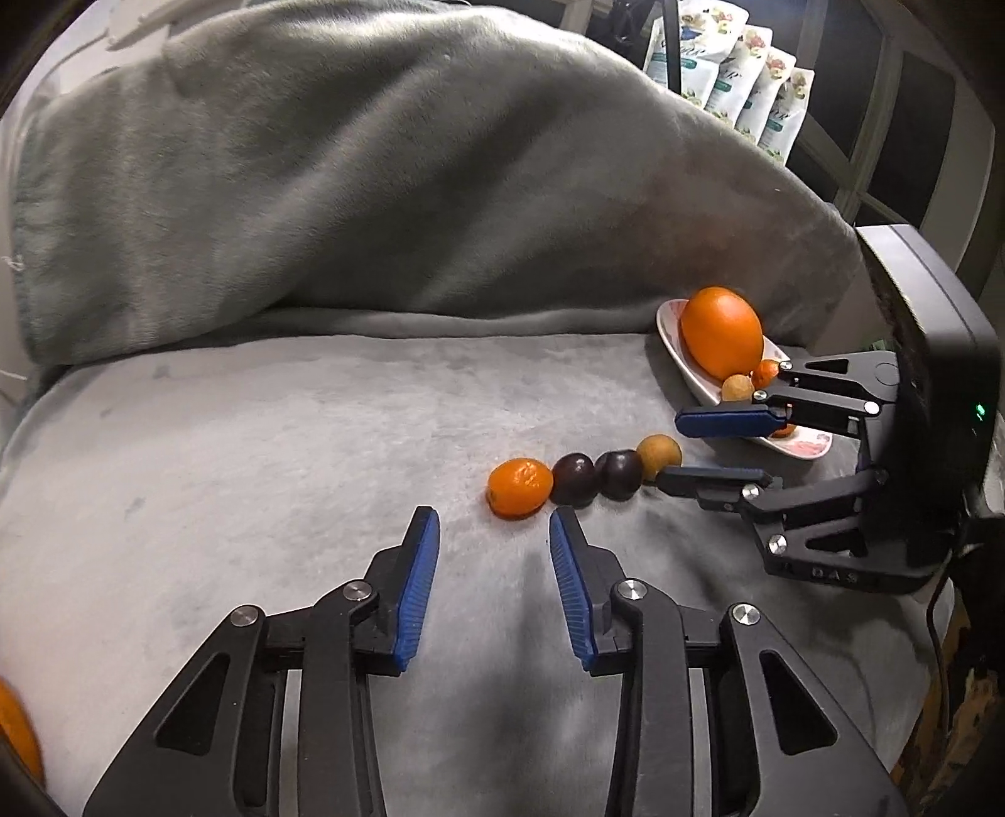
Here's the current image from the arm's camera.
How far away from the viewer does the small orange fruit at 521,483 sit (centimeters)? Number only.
15.6
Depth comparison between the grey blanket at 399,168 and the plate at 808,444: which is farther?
plate
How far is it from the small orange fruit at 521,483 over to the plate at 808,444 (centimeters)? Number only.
22.9
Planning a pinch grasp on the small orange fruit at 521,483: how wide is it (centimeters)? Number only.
2.8
